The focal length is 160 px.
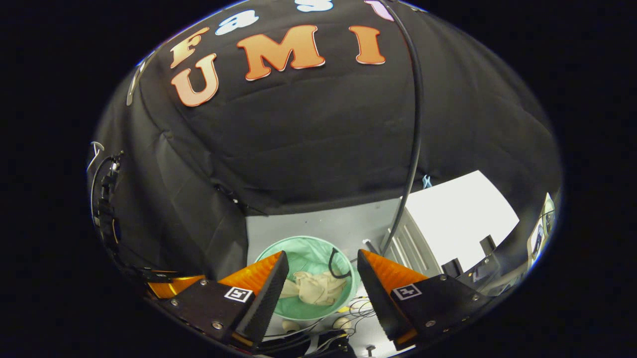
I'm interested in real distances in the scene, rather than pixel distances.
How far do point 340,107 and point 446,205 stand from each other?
2.137 ft

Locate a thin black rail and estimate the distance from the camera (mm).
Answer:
(418,125), 271 mm

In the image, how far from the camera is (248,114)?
597mm

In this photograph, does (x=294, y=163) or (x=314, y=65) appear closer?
(x=314, y=65)

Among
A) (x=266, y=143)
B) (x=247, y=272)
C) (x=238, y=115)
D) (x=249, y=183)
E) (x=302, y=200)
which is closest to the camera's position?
(x=247, y=272)

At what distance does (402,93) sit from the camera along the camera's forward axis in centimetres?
59.5

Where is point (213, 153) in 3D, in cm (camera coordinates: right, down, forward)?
(-60.5, -18.6, 74.9)

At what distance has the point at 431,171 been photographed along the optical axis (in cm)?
101.1

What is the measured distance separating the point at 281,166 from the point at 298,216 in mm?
575

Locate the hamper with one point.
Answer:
(308, 253)

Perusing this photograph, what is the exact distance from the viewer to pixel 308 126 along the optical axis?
68.8cm

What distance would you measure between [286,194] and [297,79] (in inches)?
29.49

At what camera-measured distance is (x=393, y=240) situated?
67.2cm

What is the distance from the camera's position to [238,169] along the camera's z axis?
2.651 feet

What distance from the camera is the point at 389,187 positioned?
42.14 inches

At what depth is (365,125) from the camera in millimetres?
712

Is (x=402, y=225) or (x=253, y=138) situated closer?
(x=402, y=225)

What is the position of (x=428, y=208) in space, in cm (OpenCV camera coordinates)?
(41.0, 10.9, 48.8)

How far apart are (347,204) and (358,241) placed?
332mm
